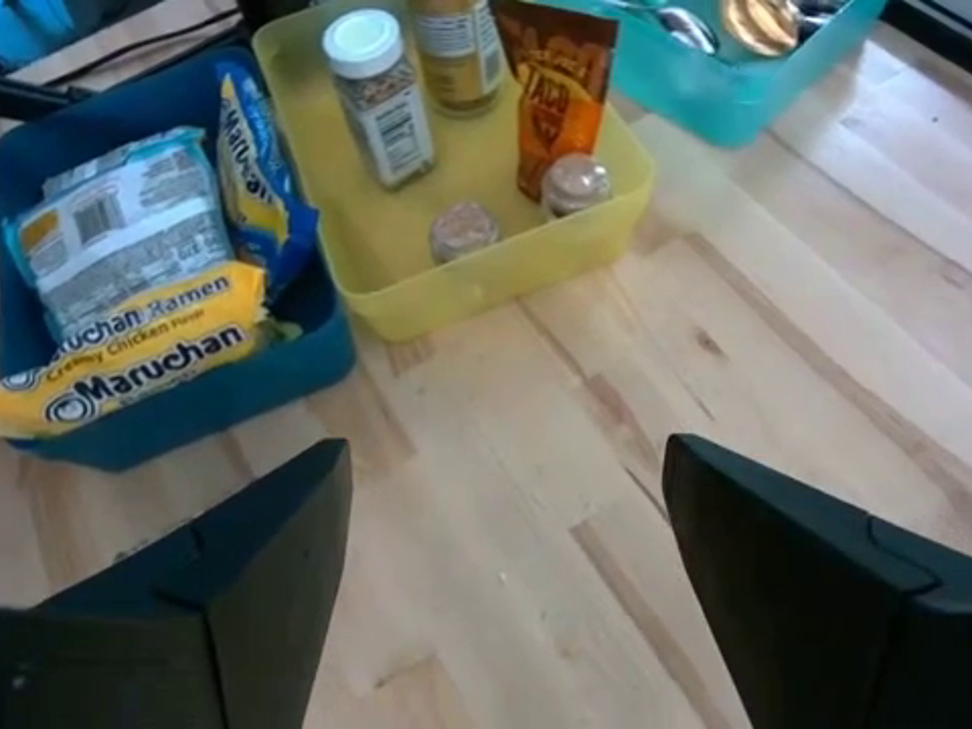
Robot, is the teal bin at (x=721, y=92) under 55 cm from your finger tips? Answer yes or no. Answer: Yes
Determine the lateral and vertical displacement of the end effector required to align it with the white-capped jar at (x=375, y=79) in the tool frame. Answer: 6.0 cm left; 7.3 cm up
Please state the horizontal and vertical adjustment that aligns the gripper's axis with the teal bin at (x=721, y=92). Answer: 15.0 cm right; 6.7 cm up
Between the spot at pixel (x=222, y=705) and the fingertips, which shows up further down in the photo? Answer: The spot at pixel (x=222, y=705)
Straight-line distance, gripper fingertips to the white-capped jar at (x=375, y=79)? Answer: About 32.3 cm
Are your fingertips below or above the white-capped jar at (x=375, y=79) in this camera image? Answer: Below
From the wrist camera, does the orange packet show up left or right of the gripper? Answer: Right
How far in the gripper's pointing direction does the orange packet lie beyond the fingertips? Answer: About 29.3 cm
